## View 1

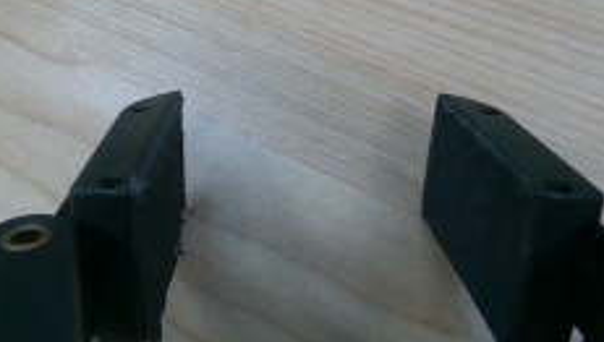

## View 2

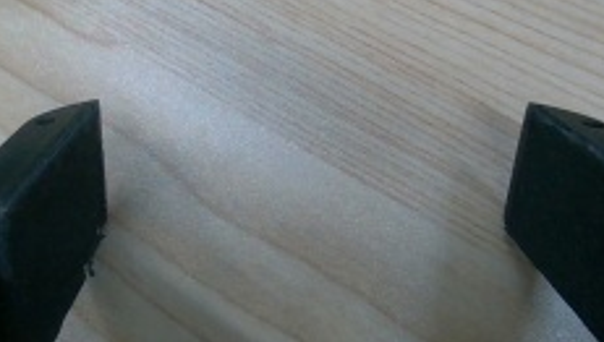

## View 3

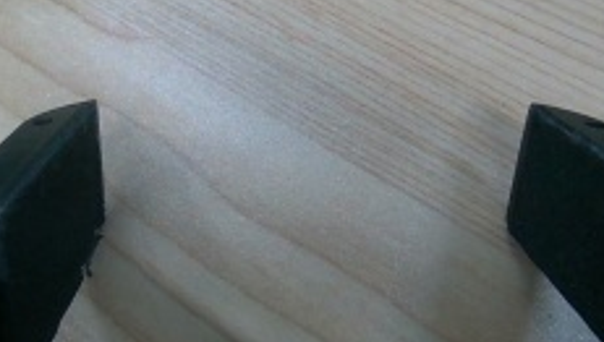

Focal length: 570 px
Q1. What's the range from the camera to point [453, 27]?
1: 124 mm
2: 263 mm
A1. 1

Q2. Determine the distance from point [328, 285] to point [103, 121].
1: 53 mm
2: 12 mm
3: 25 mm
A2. 1

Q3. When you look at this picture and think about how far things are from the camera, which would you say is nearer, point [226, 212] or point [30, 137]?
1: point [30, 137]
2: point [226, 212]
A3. 1

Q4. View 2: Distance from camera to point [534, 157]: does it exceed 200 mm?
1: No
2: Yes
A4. 1

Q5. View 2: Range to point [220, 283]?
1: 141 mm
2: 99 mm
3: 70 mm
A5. 2

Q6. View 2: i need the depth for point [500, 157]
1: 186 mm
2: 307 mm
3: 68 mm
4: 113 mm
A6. 4

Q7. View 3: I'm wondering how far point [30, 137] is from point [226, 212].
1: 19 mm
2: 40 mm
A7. 2

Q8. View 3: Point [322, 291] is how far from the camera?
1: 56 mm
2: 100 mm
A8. 2

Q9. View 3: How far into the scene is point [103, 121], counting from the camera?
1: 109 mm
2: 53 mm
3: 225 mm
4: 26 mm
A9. 1

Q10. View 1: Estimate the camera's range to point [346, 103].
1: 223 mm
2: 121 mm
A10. 2

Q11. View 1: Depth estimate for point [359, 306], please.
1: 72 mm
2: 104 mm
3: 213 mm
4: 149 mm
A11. 2

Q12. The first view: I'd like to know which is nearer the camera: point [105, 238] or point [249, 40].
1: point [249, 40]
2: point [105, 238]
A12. 2

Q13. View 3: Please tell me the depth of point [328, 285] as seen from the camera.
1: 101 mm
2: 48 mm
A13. 1

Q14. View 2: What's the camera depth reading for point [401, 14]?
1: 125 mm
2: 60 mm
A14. 1

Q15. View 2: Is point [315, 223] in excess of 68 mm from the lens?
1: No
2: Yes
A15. 2

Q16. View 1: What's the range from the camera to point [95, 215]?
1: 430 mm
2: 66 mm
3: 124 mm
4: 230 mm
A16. 2

